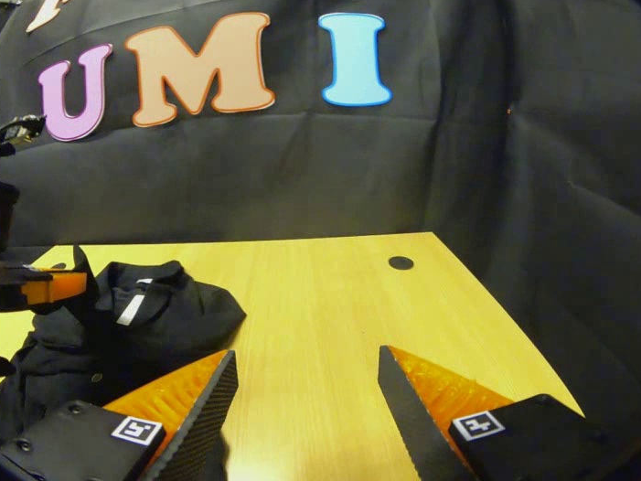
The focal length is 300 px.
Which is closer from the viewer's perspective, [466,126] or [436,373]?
[436,373]

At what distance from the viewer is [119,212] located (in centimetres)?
69.2

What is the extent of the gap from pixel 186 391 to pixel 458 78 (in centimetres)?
93.2

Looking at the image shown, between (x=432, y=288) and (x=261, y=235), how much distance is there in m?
0.453

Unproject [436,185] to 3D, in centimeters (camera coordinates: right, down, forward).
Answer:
(32.3, -17.6, 78.3)

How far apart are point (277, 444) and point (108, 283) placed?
0.479 m

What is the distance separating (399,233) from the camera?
81.6cm

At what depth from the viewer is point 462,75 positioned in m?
0.667

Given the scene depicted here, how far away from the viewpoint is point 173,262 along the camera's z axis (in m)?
0.566

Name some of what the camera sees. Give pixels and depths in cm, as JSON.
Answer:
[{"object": "yellow wooden worktop", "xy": [317, 308], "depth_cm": 47.9}]

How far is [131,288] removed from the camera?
0.499 m

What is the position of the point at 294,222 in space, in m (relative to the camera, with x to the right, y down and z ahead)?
(-0.064, -0.053, 0.768)

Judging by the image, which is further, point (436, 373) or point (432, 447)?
point (436, 373)

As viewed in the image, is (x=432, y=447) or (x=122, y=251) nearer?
(x=432, y=447)

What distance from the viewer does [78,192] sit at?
0.639 meters

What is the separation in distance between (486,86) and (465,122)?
0.562 ft

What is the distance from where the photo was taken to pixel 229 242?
28.17 inches

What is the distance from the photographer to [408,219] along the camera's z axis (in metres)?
0.800
